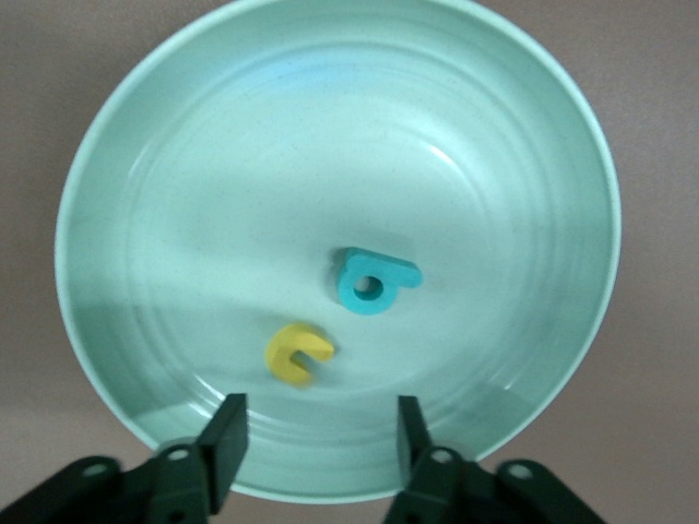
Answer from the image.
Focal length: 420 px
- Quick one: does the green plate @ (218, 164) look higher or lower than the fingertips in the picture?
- Higher.
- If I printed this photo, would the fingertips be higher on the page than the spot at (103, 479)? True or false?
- True.
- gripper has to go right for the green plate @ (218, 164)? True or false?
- False.
